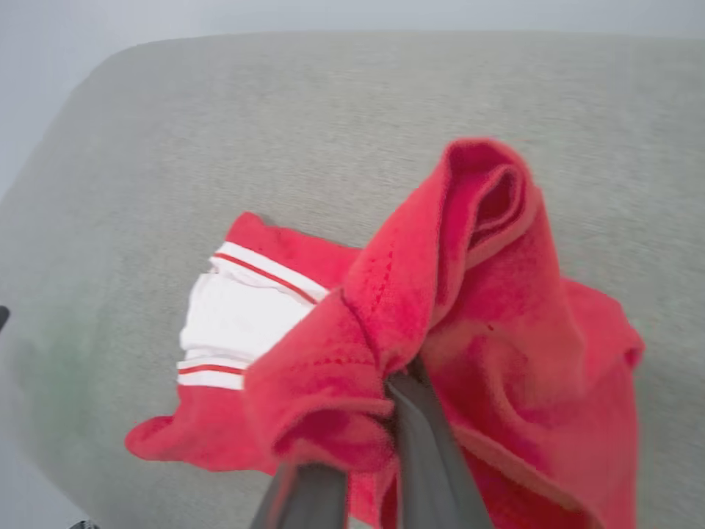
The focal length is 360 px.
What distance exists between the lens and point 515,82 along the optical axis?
0.873 ft

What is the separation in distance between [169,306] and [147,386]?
0.059 metres

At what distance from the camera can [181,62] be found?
1.432ft

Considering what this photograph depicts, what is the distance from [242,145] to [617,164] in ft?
0.936

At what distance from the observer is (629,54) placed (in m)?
0.250

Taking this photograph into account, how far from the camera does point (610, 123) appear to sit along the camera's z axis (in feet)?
0.751

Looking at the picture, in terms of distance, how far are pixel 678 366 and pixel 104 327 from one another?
38.8 centimetres

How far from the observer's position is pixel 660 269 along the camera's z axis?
186mm

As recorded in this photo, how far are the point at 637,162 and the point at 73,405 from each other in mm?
442

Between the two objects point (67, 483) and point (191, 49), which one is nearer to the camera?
point (67, 483)

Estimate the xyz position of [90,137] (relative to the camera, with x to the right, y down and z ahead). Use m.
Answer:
(-0.304, -0.148, 0.428)

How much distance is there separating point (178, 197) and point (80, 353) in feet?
0.499

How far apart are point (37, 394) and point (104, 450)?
0.097 m

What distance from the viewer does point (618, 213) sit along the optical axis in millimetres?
203

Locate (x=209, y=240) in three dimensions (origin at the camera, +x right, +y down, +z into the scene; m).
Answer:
(-0.112, -0.019, 0.291)

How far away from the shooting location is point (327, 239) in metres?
0.253

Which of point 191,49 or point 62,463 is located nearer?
point 62,463

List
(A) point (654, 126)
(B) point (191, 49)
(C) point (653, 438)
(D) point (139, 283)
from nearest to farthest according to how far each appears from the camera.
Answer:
(C) point (653, 438), (A) point (654, 126), (D) point (139, 283), (B) point (191, 49)

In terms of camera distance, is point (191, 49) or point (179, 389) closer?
point (179, 389)

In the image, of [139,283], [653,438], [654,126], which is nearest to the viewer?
[653,438]

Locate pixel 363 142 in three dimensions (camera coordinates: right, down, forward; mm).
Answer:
(9, -94, 281)

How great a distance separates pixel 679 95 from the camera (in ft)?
0.738

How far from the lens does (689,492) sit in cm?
15.3
